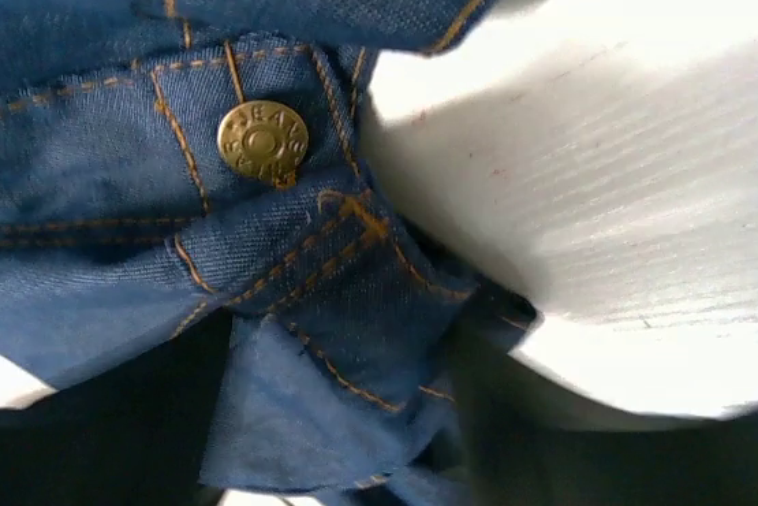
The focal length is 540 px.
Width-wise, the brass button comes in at 20 mm.
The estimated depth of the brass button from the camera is 120 mm.
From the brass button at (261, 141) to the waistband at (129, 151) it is 33 mm.
